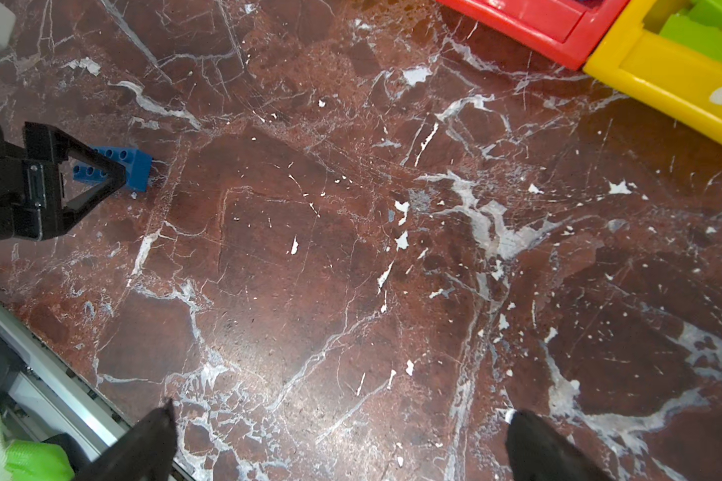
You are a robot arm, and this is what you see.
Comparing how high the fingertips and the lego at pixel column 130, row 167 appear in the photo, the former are lower.
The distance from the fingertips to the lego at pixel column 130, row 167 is 29 centimetres.
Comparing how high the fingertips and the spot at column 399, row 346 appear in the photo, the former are lower.
